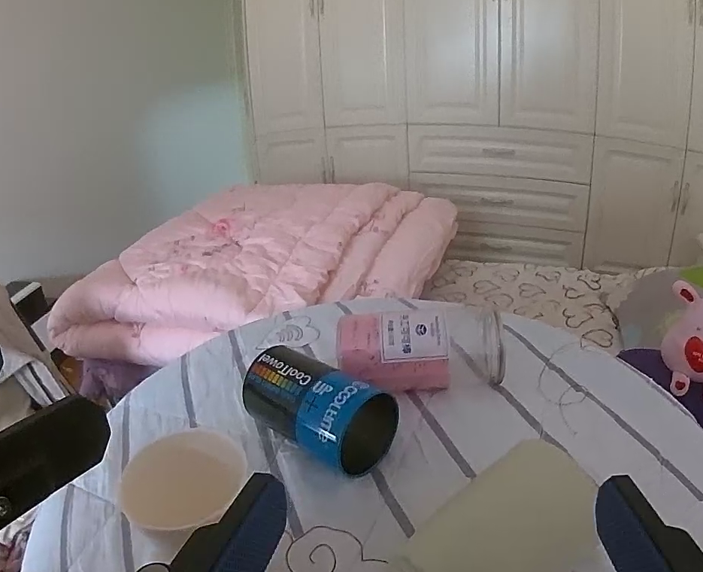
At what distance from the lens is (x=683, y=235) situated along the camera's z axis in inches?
62.38

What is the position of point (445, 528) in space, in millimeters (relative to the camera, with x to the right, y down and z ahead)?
(42, 115, 197)

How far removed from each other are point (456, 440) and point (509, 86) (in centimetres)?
172.7

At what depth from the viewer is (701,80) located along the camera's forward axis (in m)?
1.309

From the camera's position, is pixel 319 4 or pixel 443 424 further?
pixel 319 4

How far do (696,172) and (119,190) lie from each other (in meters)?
2.923

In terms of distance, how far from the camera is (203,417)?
0.386 m

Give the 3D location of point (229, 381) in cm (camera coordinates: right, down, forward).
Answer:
(-11.9, 8.7, 42.9)

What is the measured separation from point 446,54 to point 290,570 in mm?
1904

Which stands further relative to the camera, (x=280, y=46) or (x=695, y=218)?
(x=280, y=46)

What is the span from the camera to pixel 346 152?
2.070 metres

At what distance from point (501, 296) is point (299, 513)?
1202mm

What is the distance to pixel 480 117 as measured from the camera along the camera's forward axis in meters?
1.780

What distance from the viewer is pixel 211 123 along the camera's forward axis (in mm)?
3047

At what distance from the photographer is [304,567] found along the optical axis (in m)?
0.243

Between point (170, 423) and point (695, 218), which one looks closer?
point (170, 423)

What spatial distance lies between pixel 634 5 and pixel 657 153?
24.86 inches

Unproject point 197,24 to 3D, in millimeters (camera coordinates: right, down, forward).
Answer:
(-1133, -1823, 2733)

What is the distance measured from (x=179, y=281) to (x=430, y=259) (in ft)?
2.187

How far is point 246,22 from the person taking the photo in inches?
77.74

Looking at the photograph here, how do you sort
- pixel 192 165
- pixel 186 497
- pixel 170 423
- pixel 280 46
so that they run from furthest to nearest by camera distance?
pixel 192 165, pixel 280 46, pixel 170 423, pixel 186 497

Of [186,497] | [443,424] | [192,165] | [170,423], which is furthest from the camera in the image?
[192,165]

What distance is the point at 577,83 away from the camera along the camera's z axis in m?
1.558
